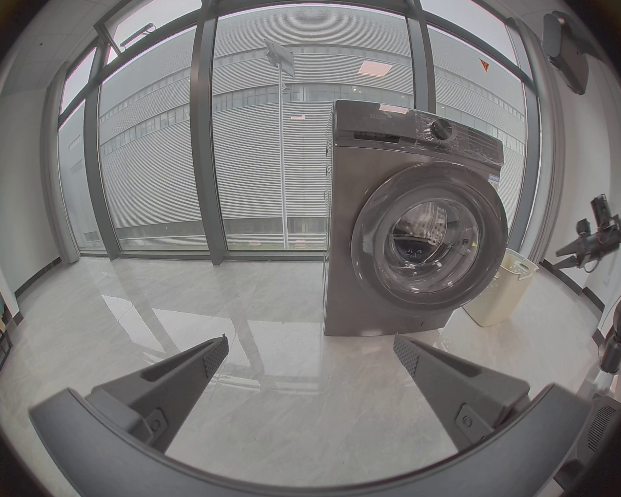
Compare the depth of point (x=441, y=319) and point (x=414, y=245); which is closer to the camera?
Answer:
Point (x=414, y=245).
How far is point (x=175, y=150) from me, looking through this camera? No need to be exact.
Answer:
~101 cm.
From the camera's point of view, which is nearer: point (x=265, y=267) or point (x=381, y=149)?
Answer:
Point (x=381, y=149).
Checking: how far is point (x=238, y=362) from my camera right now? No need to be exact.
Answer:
~58 cm.
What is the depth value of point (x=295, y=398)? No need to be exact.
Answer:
~47 cm.
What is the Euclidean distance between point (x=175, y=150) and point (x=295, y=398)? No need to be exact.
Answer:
~166 cm.
